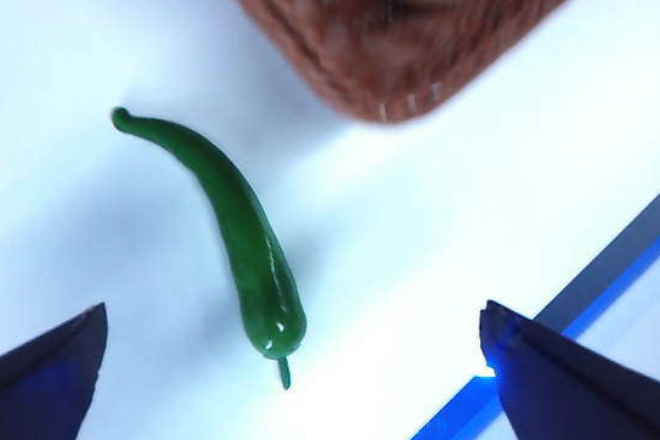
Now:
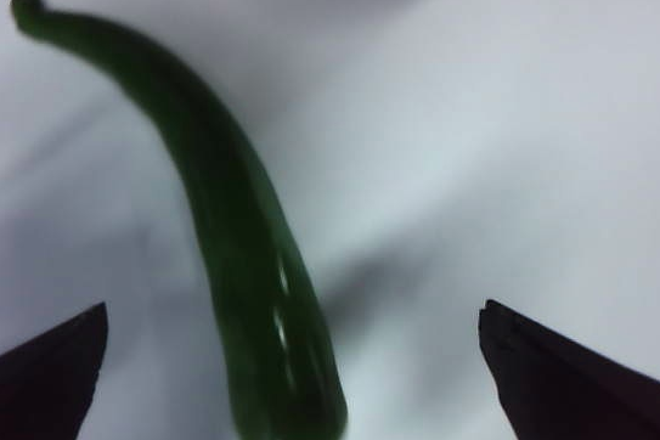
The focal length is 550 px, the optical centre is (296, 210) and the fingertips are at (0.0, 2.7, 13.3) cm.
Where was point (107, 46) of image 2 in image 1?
[167, 135]
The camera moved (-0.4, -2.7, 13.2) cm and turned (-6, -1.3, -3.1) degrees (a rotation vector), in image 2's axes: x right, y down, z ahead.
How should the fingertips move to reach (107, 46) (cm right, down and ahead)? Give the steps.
In image 1: (167, 135)
Lens distortion: small
Without the rotation = (167, 135) rotated by (6, 1.3, 3.1) degrees = (183, 69)
Parallax in x = 183 − 107 = 76 px
Pixels from centre = 183 − 296 = -113 px
Depth = (focal length × move right − pixels from centre × move ahead) ÷ parallax = (550 × (-0.4) − (-113) × 13.2) ÷ 76 = (-220 − (-1491.6)) ÷ 76 = 1271.6 ÷ 76 = 16.7 cm
Right of the camera = (x − centre x) × depth ÷ focal length = (107 − 296) × 16.7 ÷ 550 = -5.7 cm
Down from the camera = (y − centre y) × depth ÷ focal length = (46 − 210) × 16.7 ÷ 550 = -5.0 cm
Offset = (right, down, depth) − fingertips = (-5.7, -5.0, 16.7) − (0.0, 2.7, 13.3) = (-5.7, -7.7, 3.4) cm
If I closed now, would that point be between the fingertips? no
